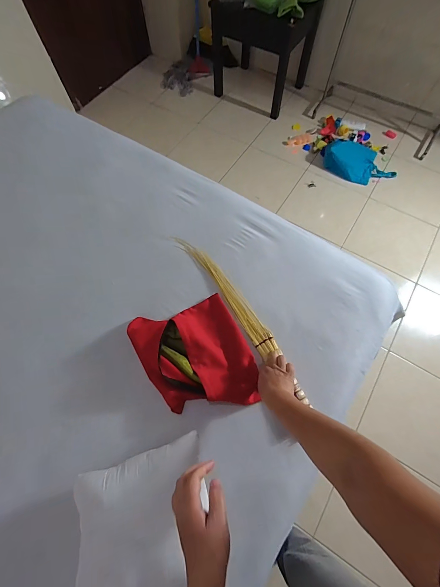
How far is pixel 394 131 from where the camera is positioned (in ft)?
5.577

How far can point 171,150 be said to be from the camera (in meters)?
1.732

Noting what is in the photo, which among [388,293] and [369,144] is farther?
[369,144]

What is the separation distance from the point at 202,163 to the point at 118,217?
41.02 inches

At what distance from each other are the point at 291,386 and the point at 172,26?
252.5 centimetres

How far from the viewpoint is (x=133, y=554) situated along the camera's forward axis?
482 millimetres

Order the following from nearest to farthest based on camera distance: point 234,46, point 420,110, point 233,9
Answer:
point 233,9
point 420,110
point 234,46

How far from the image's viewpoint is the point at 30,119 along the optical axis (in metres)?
1.053

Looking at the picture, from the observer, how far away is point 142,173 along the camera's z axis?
0.885 meters

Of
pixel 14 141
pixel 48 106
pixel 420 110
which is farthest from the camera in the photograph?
pixel 420 110

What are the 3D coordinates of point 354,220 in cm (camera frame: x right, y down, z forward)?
(75.8, -41.3, 159.6)

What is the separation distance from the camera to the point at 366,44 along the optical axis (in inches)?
63.34

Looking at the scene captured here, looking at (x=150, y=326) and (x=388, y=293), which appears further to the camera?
(x=388, y=293)

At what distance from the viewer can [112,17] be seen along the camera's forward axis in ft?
5.959

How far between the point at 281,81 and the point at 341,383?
1.770 metres

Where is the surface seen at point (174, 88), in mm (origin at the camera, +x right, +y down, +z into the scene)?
(-316, -1420, 1954)

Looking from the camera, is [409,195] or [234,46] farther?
[234,46]

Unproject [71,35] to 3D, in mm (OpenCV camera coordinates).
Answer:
(-870, -1508, 1650)

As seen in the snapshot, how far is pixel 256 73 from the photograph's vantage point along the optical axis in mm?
2028

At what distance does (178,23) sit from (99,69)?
64.6cm

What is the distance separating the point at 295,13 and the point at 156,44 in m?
1.142

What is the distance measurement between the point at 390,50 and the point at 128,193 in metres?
1.790

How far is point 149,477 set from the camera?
533mm
